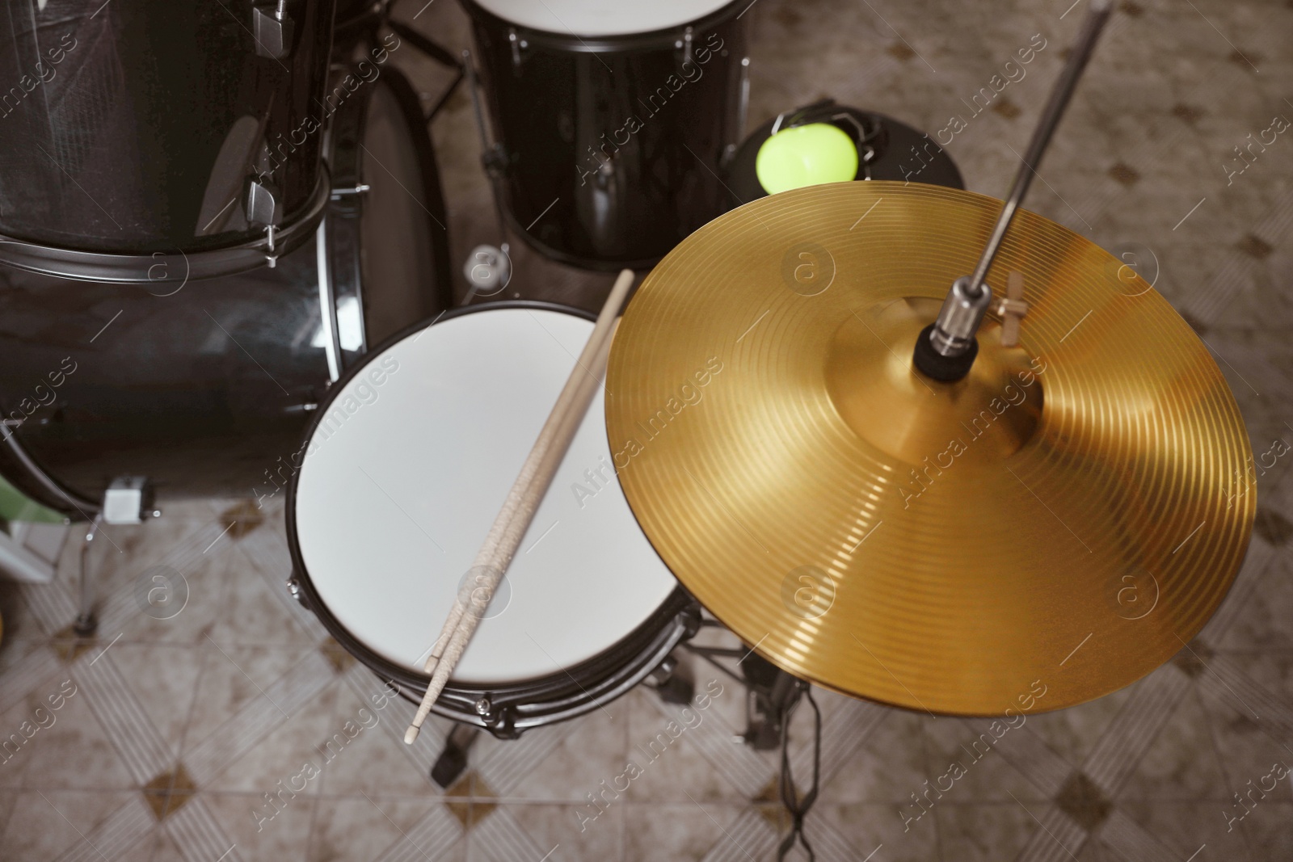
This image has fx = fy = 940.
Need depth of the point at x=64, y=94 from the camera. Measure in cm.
~60.2 cm
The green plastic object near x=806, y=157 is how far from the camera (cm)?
~86.5 cm
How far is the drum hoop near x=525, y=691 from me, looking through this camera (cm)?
~64.2 cm
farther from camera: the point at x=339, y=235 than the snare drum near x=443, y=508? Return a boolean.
true
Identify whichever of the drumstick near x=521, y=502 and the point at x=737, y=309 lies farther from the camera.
the drumstick near x=521, y=502
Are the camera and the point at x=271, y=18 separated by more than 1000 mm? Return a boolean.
false
